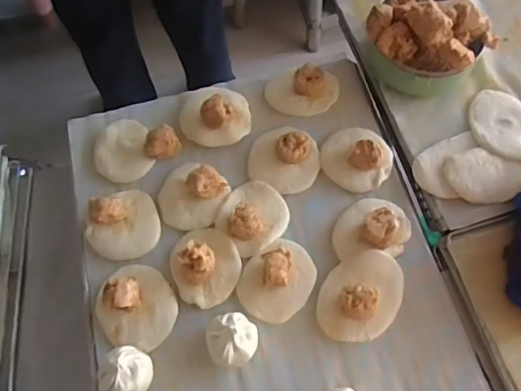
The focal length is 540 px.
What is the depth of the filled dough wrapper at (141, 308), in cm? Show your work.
Endpoints: (142, 264), (143, 351)
Physical size ≈ 9.4 cm
Apparent size = √((143 - 142)² + (351 - 264)²) = 87 px
Distance from the camera = focal length × physical size / apparent size = 540 × 9.4 / 87 = 58.3 cm
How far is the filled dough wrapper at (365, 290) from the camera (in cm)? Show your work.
Endpoints: (359, 251), (359, 342)
Physical size ≈ 10.0 cm
Apparent size = 342 - 251 = 91 px
Distance from the camera = focal length × physical size / apparent size = 540 × 10.0 / 91 = 59.3 cm
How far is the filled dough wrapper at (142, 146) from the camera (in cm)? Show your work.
Endpoints: (93, 149), (181, 149)
Physical size ≈ 11.2 cm
Apparent size = 181 - 93 = 88 px
Distance from the camera = focal length × physical size / apparent size = 540 × 11.2 / 88 = 68.7 cm
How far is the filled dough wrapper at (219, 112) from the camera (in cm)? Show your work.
Endpoints: (179, 117), (251, 117)
Physical size ≈ 9.3 cm
Apparent size = 251 - 179 = 72 px
Distance from the camera = focal length × physical size / apparent size = 540 × 9.3 / 72 = 69.8 cm
